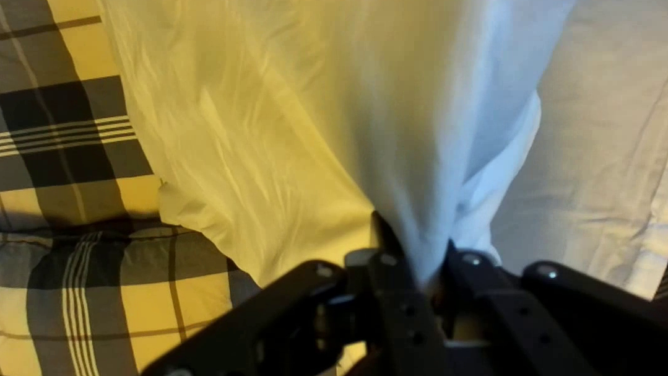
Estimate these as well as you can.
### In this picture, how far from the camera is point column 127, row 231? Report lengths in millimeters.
725 mm

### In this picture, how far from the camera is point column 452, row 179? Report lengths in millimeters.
151 mm

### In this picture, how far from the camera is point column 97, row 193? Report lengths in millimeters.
748 mm

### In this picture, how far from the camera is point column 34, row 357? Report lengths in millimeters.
677 mm

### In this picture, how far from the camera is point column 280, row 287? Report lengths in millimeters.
113 mm

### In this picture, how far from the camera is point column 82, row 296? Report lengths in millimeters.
656 mm

